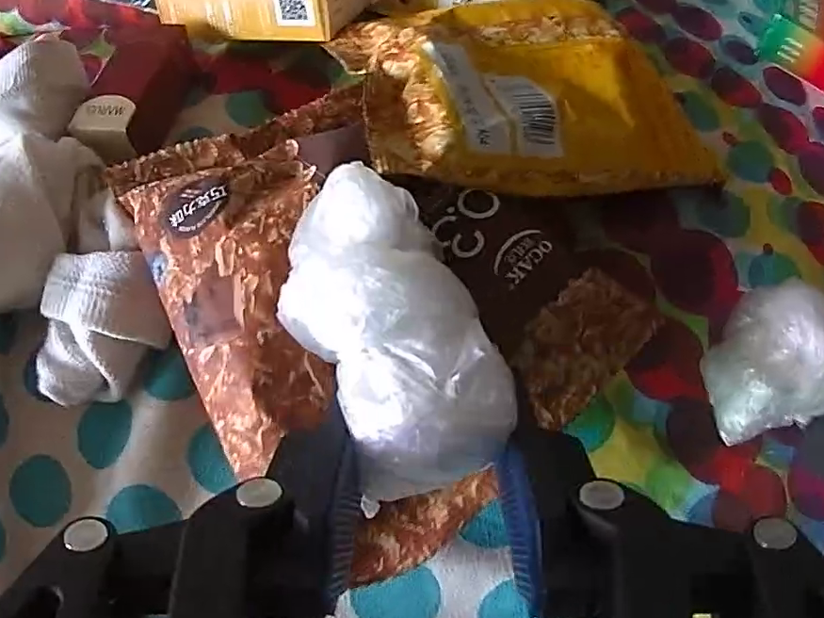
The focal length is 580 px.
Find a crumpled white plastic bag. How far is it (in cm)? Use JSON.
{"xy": [392, 323], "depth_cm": 10.3}
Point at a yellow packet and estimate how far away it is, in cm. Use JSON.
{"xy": [552, 105], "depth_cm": 17.1}
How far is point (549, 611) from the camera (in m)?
0.07
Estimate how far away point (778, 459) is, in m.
0.15
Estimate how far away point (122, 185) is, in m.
0.16
